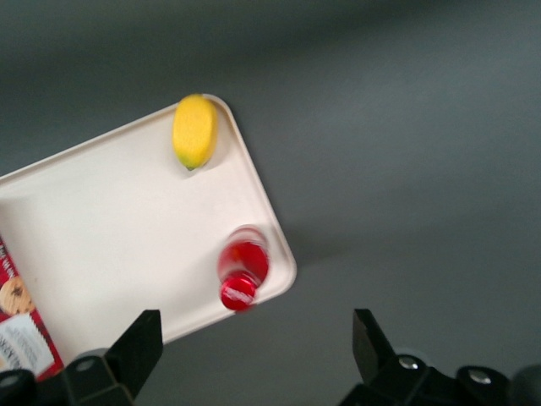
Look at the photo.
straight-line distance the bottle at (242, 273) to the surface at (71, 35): 0.362m
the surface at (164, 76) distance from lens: 0.393m
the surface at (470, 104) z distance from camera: 0.407m
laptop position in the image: no laptop in this image
